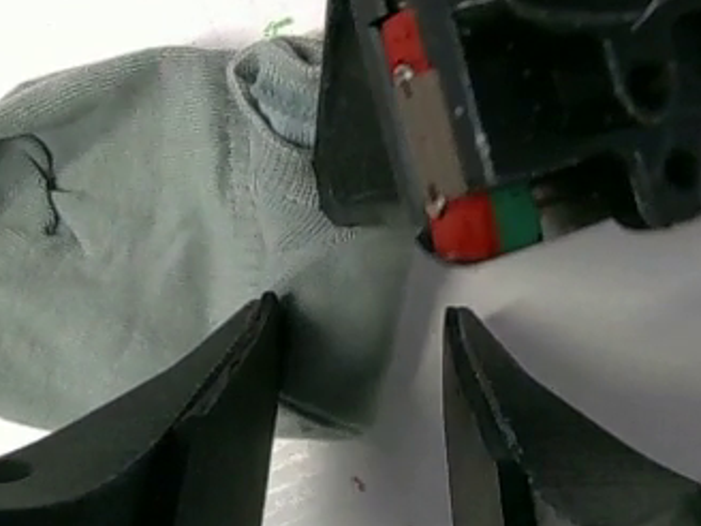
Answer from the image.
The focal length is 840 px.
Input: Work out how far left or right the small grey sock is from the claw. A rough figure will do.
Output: 6 cm left.
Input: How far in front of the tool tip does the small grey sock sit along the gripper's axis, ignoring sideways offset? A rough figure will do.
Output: 2 cm.
